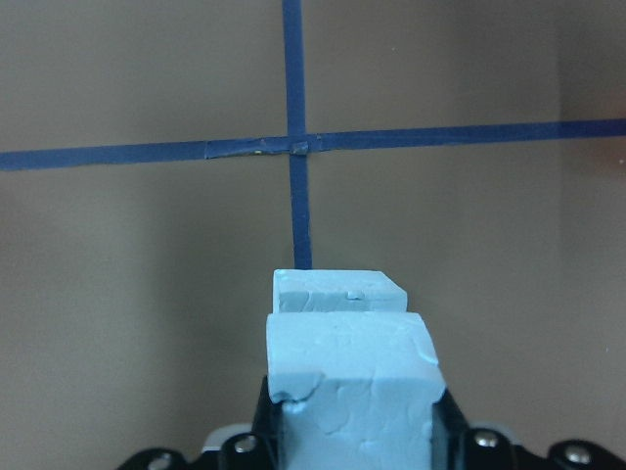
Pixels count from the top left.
How far from the point at x=438, y=289 is the point at x=107, y=206? Use millimetres. About 192 mm
Depth of the point at x=107, y=206 from the viewer? Use millimetres. About 246 mm
Give the depth of the point at x=474, y=133 relative to the camera. Use millimetres. About 256 mm
Depth reading at the point at x=468, y=297? Use millimetres. About 266 mm
